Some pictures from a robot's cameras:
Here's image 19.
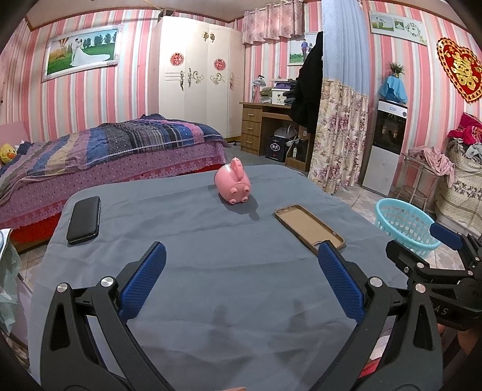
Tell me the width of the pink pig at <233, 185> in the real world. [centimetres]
7.4 cm.
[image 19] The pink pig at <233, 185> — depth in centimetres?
39.6 cm.
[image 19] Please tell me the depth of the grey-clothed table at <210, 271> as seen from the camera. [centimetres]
25.2 cm.
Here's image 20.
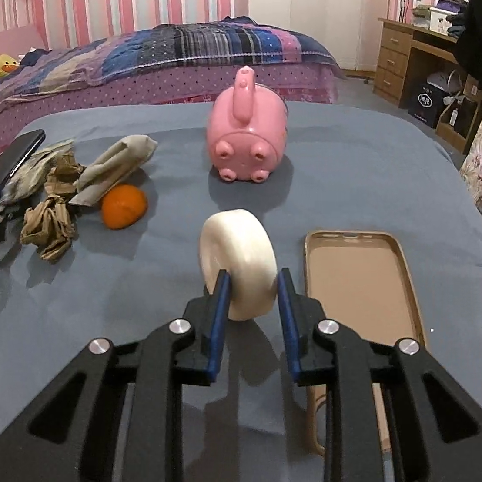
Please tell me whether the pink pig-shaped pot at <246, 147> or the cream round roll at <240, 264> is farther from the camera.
The pink pig-shaped pot.
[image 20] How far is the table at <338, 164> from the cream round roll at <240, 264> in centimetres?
19.4 cm.
